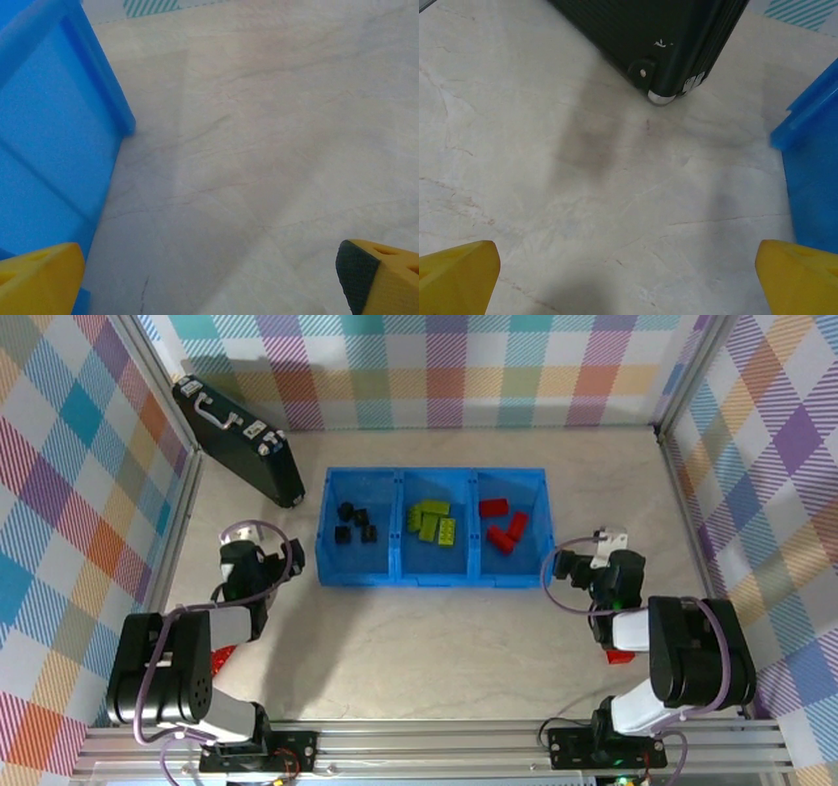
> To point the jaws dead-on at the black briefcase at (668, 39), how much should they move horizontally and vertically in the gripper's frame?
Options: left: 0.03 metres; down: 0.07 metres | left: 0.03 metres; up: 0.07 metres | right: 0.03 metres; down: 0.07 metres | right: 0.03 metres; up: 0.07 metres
right: 0.03 metres; up: 0.07 metres
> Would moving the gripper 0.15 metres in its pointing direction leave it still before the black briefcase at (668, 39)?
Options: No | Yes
No
